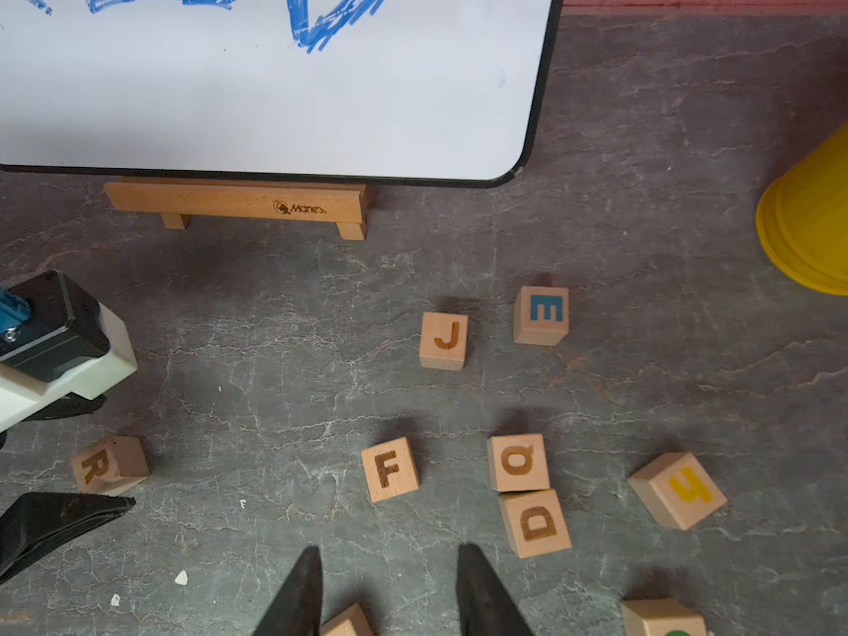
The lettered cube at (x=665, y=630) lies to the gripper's right.
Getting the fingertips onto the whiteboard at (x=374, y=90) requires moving 9 mm left, 109 mm up and 203 mm forward.
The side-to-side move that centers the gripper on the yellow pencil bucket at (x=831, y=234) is 261 mm right.
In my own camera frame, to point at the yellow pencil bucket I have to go up.
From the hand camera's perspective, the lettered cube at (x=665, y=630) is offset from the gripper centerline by 126 mm down.
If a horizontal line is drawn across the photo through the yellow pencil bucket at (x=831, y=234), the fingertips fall below it.
